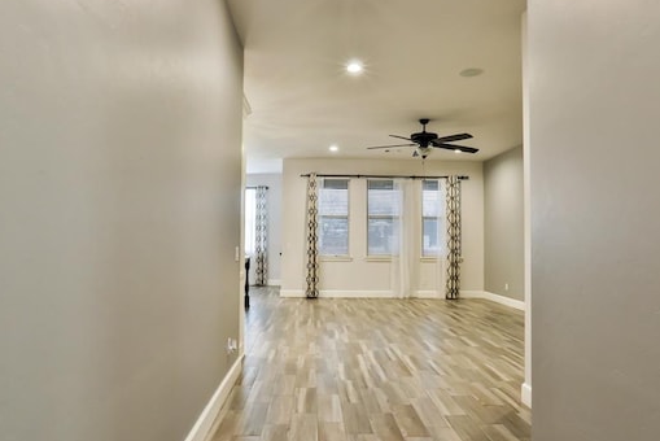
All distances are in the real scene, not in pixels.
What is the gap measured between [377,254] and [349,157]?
1.96 m

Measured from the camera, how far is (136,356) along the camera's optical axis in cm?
140

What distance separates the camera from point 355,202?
822cm

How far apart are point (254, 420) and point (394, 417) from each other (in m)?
0.86

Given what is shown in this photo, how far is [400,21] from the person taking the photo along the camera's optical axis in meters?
3.07

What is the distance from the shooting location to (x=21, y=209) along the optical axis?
834mm

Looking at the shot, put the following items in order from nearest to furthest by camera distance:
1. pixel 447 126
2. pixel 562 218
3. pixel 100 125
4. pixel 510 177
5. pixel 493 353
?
1. pixel 100 125
2. pixel 562 218
3. pixel 493 353
4. pixel 447 126
5. pixel 510 177

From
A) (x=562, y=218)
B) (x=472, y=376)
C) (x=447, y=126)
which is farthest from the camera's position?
(x=447, y=126)

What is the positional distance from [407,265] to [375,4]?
5853mm

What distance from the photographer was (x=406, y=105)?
5.01 m

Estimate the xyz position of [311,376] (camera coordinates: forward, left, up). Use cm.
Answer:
(335, 15, -125)

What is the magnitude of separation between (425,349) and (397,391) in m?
1.32

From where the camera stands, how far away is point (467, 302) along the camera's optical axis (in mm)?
7682

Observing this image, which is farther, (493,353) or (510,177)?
(510,177)

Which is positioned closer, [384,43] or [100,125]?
[100,125]

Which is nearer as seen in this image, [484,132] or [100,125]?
[100,125]

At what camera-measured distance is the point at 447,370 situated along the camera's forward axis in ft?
11.7

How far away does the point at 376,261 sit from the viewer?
26.9 ft

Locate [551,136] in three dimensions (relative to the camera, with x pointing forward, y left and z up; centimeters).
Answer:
(175, -91, 34)

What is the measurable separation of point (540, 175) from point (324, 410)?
1.89 m

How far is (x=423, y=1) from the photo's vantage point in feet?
9.22

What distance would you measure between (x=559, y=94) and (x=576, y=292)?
30.6 inches

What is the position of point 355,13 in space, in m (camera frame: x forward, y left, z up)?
(2.96, -0.18, 1.43)
